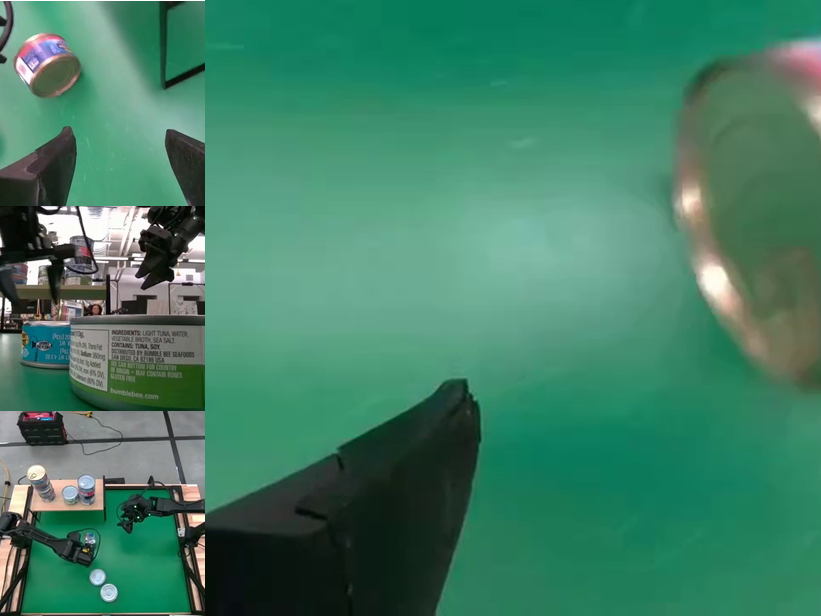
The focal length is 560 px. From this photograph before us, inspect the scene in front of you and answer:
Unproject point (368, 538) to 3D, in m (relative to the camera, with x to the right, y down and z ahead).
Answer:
(-0.017, 0.027, 0.068)

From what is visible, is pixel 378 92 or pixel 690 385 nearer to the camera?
pixel 690 385

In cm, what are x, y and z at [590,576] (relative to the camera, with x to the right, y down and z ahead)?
(2.5, 8.5, 17.2)

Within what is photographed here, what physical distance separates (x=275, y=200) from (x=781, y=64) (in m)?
0.157

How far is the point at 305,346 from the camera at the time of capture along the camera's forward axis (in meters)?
0.187

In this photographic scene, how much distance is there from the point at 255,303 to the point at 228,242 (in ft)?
0.072

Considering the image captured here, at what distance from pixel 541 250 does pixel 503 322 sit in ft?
0.087

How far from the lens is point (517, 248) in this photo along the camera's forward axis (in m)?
0.184

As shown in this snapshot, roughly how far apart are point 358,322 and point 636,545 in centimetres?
11.4

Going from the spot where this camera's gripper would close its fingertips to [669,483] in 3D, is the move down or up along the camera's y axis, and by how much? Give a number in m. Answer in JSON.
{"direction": "down", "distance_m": 0.036}

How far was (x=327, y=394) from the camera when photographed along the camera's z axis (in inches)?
7.29

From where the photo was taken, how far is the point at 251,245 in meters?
0.192

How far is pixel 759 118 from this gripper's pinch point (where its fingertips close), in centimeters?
7.1

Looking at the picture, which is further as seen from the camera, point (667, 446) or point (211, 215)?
point (211, 215)

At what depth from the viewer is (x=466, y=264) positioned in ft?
0.608

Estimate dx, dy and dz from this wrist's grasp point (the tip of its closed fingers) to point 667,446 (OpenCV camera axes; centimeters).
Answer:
(2.2, 2.4, 6.7)

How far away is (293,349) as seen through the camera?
0.616 ft

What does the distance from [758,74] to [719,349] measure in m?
0.090

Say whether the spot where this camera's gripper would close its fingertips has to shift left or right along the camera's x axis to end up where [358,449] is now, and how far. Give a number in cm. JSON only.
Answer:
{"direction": "left", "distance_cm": 4.9}

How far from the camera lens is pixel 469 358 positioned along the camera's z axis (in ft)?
0.598

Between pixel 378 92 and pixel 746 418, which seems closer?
pixel 746 418

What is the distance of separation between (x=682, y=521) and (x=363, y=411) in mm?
108

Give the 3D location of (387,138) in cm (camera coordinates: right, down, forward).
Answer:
(-4.0, -5.6, 19.2)

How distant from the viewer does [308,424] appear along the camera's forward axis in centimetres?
18.5

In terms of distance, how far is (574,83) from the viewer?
188mm
